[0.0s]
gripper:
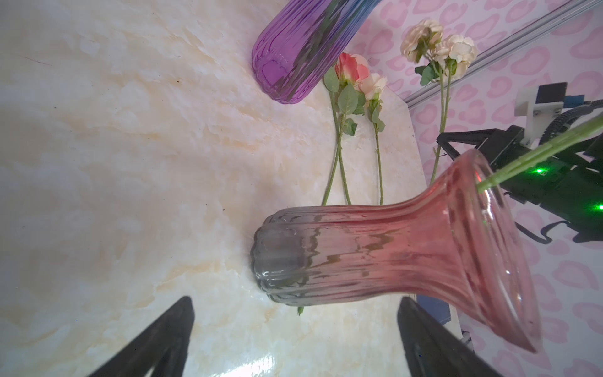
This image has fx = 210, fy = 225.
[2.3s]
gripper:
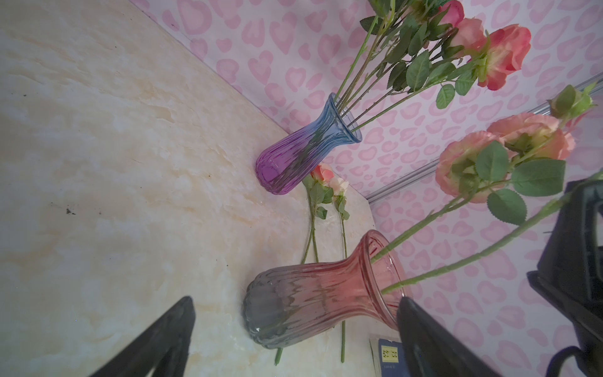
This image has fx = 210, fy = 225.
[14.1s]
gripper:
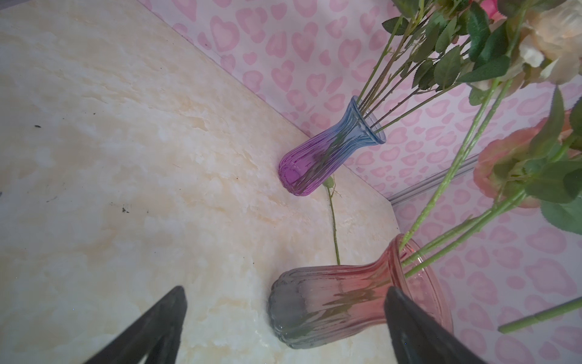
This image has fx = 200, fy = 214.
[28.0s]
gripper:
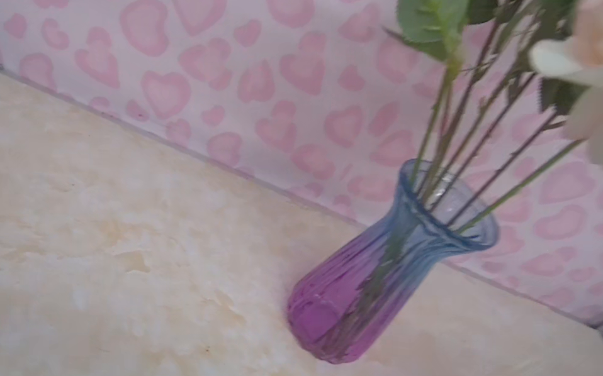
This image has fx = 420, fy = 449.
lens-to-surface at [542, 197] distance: 75.7 centimeters
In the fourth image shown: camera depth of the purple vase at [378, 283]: 45.0 centimeters
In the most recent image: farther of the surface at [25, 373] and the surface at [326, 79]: the surface at [326, 79]
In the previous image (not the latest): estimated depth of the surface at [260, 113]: 55.8 centimeters
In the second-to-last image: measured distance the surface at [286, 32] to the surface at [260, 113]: 19.2 centimeters
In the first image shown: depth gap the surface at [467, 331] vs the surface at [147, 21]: 36.9 centimeters
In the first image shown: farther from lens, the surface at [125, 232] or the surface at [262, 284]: the surface at [262, 284]
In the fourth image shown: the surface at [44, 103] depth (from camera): 54.6 centimeters
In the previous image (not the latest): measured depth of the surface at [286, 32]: 50.6 centimeters
